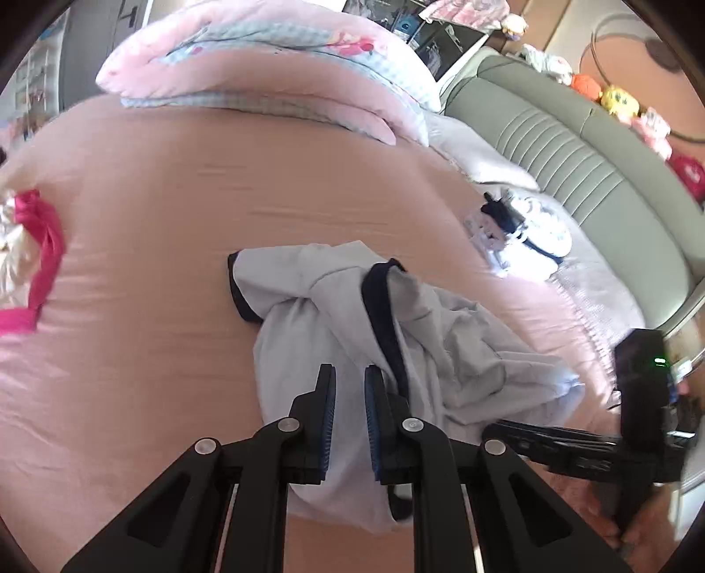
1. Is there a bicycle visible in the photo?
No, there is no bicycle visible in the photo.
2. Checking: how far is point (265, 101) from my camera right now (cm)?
Roughly 52.9cm.
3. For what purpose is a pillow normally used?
Supporting the head during sleep
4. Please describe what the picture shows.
A black gripper is positioned over a crumpled light grey garment with dark trim on a pink bed, with folded bedding, a padded headboard and plush toys in the background.
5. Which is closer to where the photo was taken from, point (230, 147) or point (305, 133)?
Point (230, 147).
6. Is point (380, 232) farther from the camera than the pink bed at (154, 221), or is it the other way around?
Point (380, 232).
